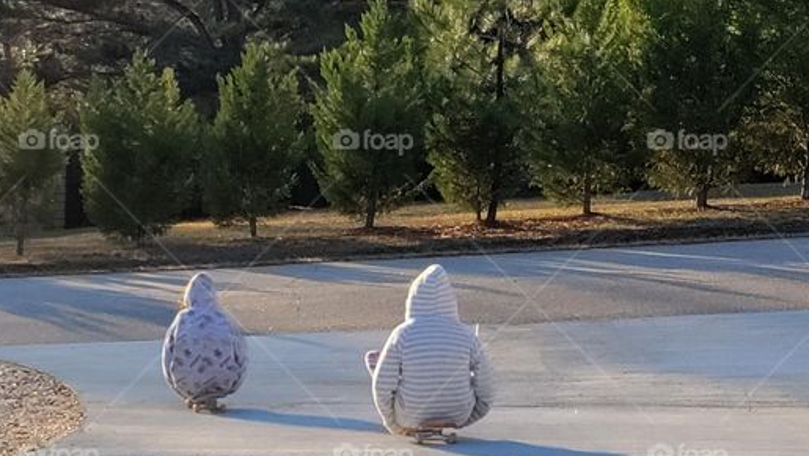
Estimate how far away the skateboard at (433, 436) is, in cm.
919.5
